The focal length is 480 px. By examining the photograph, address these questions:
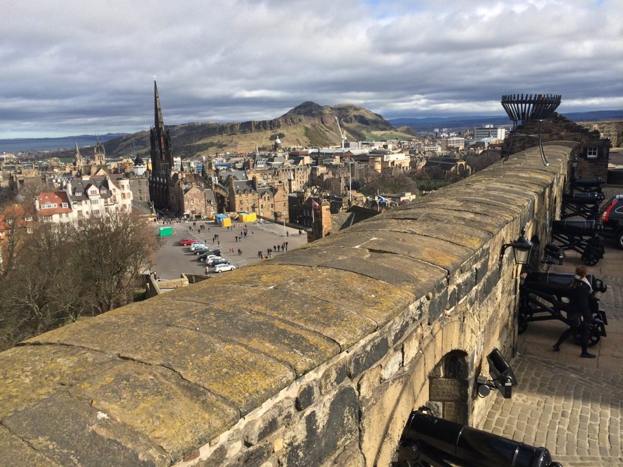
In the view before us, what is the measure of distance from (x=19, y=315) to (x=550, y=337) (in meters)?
20.6

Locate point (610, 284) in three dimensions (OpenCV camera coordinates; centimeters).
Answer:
(455, 77, 725)

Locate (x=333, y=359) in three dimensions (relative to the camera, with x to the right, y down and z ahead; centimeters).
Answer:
(10, 54, 205)

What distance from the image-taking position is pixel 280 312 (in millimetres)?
2293

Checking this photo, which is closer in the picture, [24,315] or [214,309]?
[214,309]

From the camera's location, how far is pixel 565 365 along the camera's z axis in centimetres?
499

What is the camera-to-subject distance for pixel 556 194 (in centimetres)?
904

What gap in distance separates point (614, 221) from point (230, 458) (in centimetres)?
951

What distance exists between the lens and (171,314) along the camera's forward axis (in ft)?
7.56

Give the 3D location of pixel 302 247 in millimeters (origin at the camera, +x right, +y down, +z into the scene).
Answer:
(-80, 117, 4066)

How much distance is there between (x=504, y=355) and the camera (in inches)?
194

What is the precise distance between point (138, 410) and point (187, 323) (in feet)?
2.11

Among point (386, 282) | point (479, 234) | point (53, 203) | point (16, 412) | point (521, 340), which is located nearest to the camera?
point (16, 412)

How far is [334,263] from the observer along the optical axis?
3.05 metres

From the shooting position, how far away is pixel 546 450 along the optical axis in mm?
2549

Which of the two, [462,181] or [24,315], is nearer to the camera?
[462,181]

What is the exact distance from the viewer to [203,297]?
2.58 m

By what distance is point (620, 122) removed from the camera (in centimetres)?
2067

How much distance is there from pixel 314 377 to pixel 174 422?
63cm

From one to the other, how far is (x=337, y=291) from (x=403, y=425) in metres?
0.91

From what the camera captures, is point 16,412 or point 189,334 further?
point 189,334

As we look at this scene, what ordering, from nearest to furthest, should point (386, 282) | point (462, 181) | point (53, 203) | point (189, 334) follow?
point (189, 334)
point (386, 282)
point (462, 181)
point (53, 203)

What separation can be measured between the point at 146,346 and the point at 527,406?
364 cm
